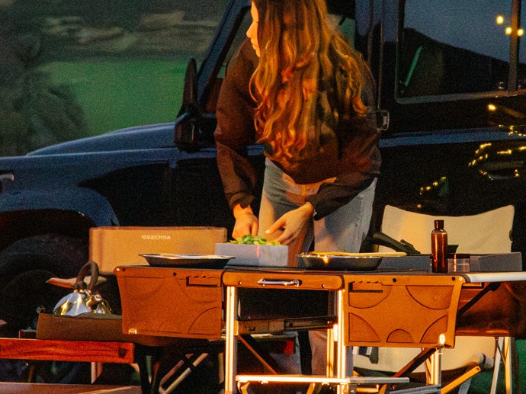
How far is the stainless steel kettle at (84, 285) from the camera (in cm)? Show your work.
Endpoints: (46, 279), (107, 279)
True size ≈ 20.6 cm
Apparent size = 107 - 46 = 61 px
Focal length ≈ 1360 px
Distance from the camera = focal length × true size / apparent size = 1360 × 20.6 / 61 = 459.3 cm
